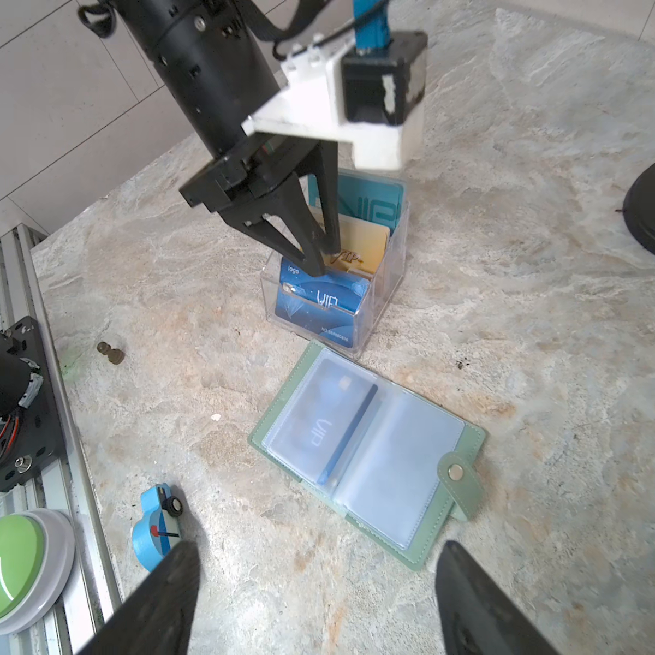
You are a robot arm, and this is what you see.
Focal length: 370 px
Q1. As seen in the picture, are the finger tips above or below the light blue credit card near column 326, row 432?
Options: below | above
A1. below

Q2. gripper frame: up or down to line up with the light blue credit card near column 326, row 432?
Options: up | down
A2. down

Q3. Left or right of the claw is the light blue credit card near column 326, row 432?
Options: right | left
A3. right

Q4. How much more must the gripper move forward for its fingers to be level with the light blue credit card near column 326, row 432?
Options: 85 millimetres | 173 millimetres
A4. 173 millimetres

